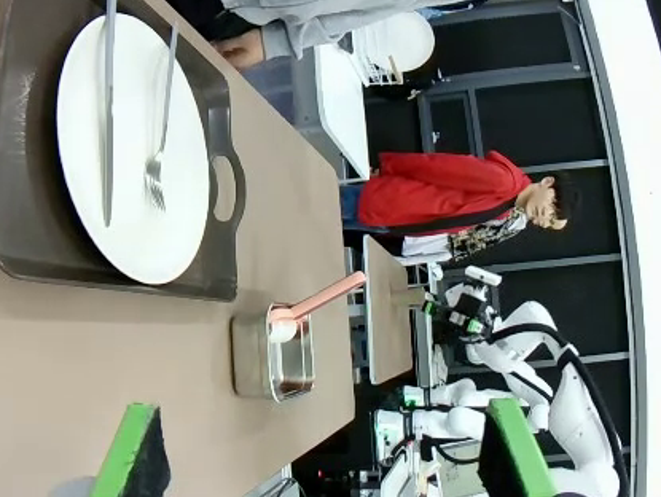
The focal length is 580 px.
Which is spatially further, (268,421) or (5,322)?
(268,421)

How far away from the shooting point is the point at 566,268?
4.262 metres

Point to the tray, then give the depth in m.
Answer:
[15,182], 0.372 m

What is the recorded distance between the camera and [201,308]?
2.122ft

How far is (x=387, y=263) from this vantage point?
2.682 meters

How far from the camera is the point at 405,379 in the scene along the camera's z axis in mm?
3164

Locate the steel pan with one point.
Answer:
(277, 356)

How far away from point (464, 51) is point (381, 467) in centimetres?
370.3

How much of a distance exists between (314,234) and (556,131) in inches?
150.12

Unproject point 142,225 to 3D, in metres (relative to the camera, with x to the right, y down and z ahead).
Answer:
(-0.174, -0.022, 0.517)

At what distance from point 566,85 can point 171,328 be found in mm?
4537

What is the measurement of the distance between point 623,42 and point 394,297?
3054mm

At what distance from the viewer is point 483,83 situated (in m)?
4.579

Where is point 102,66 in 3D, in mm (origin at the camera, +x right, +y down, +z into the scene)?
(-198, -160, 462)

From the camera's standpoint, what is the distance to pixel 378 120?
485.2 centimetres

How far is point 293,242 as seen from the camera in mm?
999

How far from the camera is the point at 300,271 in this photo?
3.355 ft

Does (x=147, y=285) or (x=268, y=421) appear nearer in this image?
(x=147, y=285)

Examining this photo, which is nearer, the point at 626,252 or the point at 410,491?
the point at 410,491
